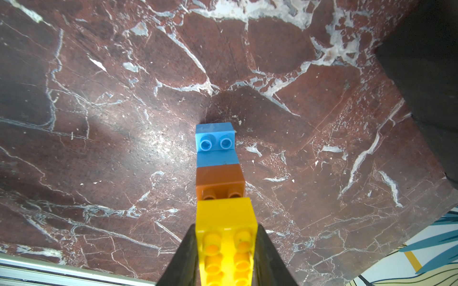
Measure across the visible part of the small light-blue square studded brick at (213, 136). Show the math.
Physical span ≈ 3.1 cm
Endpoints: (195, 138), (234, 135)
Apparent span = √((234 - 195)² + (138 - 135)²) = 39 px
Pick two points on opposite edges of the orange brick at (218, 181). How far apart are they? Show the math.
Physical span ≈ 3.1 cm
Endpoints: (196, 183), (244, 180)
Apparent span = √((244 - 196)² + (183 - 180)²) = 48 px
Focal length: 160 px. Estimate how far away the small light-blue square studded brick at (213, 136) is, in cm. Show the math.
Distance = focal length × physical span / apparent span = 160 × 3.1 / 39 = 12.7 cm
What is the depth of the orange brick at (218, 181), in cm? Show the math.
Distance = focal length × physical span / apparent span = 160 × 3.1 / 48 = 10.3 cm
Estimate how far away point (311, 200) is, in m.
0.26
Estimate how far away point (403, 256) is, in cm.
40.6
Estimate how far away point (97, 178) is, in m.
0.19
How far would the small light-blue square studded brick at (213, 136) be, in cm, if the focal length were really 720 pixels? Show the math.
Distance = focal length × physical span / apparent span = 720 × 3.1 / 39 = 57.2 cm
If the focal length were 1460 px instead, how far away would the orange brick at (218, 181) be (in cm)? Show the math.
Distance = focal length × physical span / apparent span = 1460 × 3.1 / 48 = 94.3 cm
